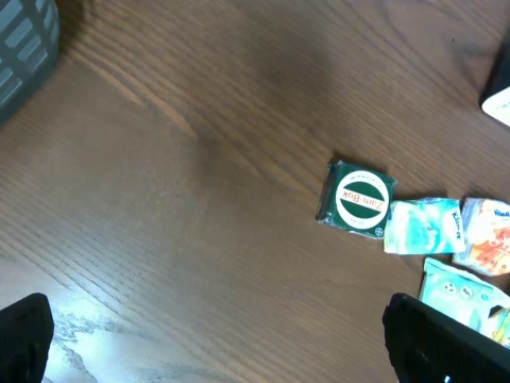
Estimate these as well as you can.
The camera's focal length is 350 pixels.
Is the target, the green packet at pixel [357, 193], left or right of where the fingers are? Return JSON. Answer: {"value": "right"}
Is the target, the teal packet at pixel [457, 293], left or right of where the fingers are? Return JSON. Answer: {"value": "right"}
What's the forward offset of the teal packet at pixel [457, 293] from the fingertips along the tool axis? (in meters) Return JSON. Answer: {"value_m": 0.194}
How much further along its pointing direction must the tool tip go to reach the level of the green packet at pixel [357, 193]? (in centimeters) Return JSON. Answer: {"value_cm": 22.7}
